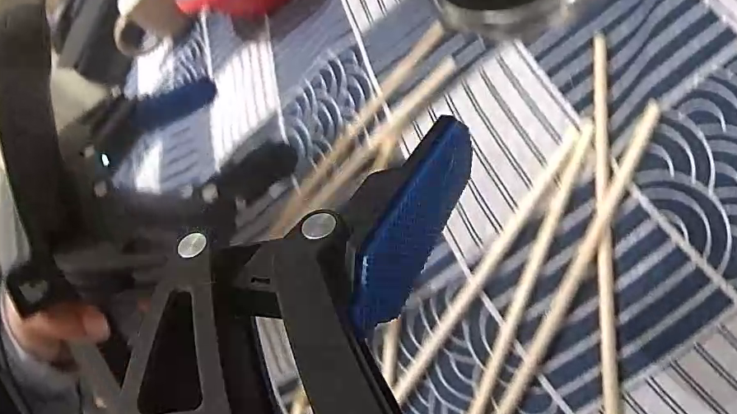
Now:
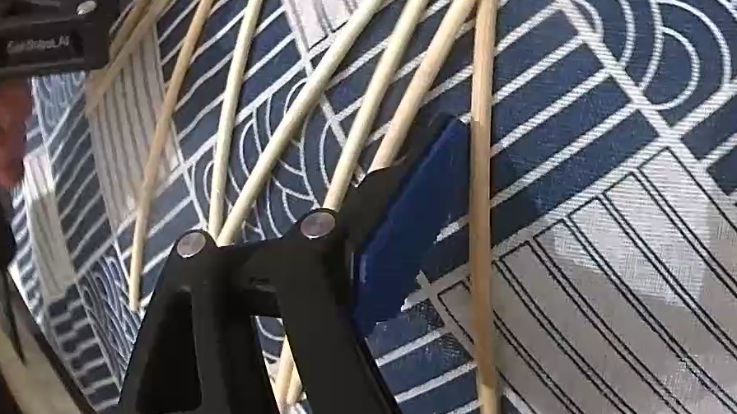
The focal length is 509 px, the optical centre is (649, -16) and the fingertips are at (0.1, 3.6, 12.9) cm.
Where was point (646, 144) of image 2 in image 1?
[725, 309]
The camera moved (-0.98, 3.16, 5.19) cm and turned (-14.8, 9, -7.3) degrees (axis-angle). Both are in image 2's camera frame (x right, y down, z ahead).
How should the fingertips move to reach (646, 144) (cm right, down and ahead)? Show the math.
In image 1: (725, 309)
Lens distortion: too large to triangulate
Estimated depth ≈ 11.7 cm
Right of the camera = (x - centre x) × depth / focal length = (646 - 649) × 11.7 / 509 = -0.1 cm
Down from the camera = (y - centre y) × depth / focal length = (144 - (-16)) × 11.7 / 509 = 3.7 cm
Offset = (right, down, depth) - fingertips = (-0.1, 3.7, 11.7) - (0.1, 3.6, 12.9) = (-0.2, 0.1, -1.2) cm
Between the fingers? yes
